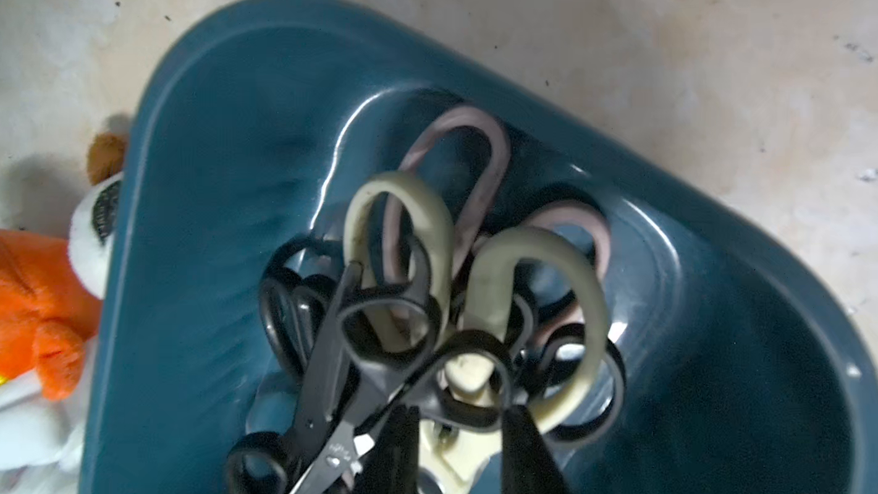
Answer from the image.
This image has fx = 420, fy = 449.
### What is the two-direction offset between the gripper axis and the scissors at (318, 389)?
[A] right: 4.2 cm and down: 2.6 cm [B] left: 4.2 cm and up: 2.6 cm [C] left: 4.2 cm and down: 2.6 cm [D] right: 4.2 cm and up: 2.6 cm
C

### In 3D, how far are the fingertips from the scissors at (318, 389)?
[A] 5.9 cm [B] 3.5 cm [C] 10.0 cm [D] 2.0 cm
A

